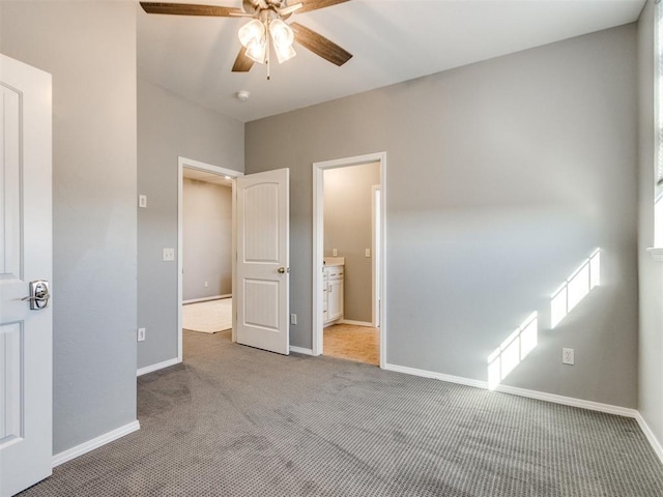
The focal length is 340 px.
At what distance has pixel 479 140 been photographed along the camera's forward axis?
281 centimetres

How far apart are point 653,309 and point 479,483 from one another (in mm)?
1458

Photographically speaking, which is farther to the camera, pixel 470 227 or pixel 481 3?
pixel 470 227

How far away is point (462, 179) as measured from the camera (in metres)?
2.88

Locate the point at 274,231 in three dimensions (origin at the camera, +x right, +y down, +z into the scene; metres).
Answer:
(-0.63, -0.19, 3.70)

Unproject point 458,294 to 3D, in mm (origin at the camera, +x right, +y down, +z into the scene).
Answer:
(1088, 395, 2900)

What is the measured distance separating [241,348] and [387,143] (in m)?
2.73

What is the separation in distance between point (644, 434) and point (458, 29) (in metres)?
2.89

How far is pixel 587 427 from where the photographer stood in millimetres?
2174

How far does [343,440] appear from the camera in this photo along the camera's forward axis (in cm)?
202

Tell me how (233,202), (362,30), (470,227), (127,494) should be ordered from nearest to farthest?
1. (127,494)
2. (362,30)
3. (470,227)
4. (233,202)

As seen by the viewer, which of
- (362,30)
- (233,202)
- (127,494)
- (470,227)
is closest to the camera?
(127,494)

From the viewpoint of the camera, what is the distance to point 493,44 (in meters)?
2.56

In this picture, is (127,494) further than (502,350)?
No

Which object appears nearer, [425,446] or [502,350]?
[425,446]

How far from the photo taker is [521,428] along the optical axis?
85.6 inches

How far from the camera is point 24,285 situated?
1.60 metres

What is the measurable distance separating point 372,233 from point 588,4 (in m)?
3.30

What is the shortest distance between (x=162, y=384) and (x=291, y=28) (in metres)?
2.84

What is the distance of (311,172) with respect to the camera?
3701 mm

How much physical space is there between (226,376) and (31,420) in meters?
1.52

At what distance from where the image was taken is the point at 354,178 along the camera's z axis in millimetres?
5141

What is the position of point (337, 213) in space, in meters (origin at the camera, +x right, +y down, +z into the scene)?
(0.09, -0.54, 5.29)
